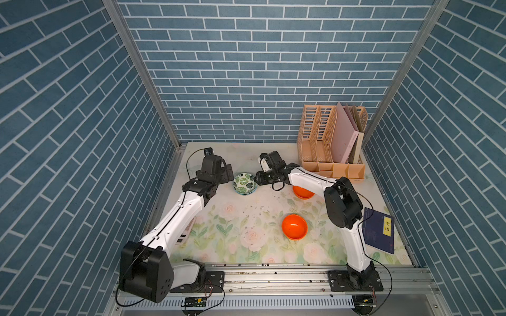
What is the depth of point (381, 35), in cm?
80.3
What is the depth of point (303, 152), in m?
1.180
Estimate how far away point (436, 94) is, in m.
0.738
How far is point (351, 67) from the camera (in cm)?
90.2
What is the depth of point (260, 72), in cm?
91.5
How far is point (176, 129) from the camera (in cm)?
118.3
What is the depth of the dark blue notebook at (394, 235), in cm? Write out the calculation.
Actual span ~ 16.8 cm
Endpoints: (394, 217), (394, 253)
Span in pixels = 253 - 217 = 36 px
Focal length ~ 190 px
Distance from the camera = focal length * actual span / span in pixels = 190 * 16.8 / 36 = 88.7 cm
